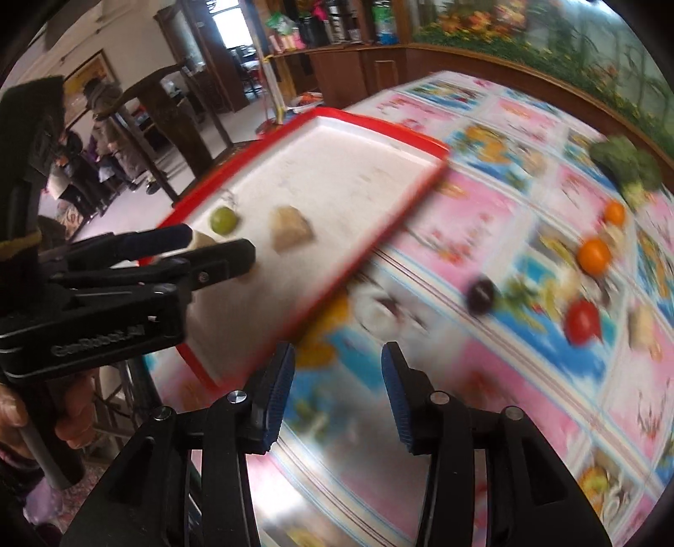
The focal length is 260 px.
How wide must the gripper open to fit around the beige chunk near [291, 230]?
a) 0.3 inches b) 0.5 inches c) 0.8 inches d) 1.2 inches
d
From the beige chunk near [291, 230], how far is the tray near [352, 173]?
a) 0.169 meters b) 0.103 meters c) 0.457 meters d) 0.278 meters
b
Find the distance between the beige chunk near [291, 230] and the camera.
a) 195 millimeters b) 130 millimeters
a
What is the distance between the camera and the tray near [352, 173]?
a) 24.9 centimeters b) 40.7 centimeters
a
